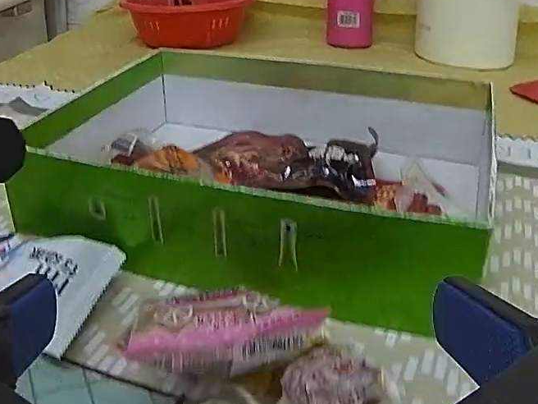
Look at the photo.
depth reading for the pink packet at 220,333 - 22.6 centimeters
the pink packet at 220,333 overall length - 7.3 centimeters
